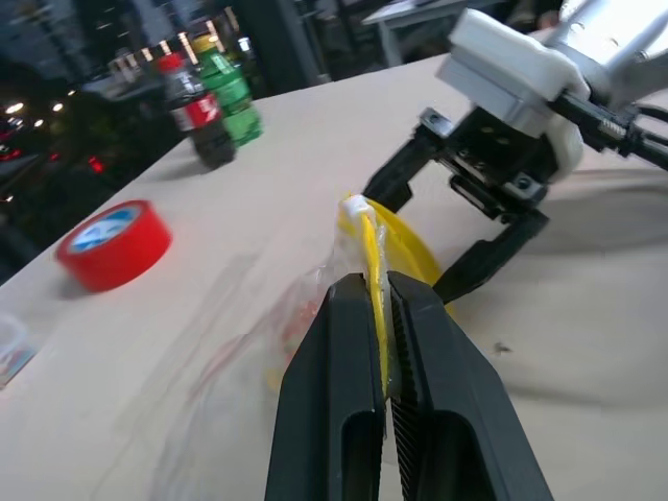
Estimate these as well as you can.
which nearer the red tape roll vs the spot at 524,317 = the spot at 524,317
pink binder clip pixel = not in view
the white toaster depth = no white toaster in view
